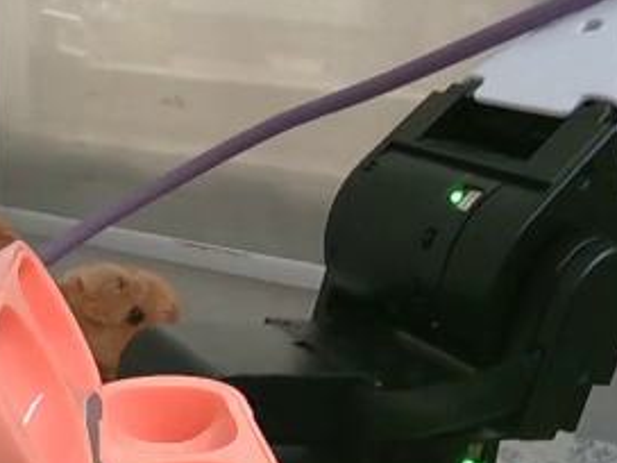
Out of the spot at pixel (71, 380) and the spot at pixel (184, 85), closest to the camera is the spot at pixel (71, 380).
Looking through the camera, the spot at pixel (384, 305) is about 26 centimetres away.
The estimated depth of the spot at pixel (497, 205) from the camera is 24 centimetres.
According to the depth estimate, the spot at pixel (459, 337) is 24 centimetres from the camera.
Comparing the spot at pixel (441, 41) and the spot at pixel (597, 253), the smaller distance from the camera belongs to the spot at pixel (597, 253).
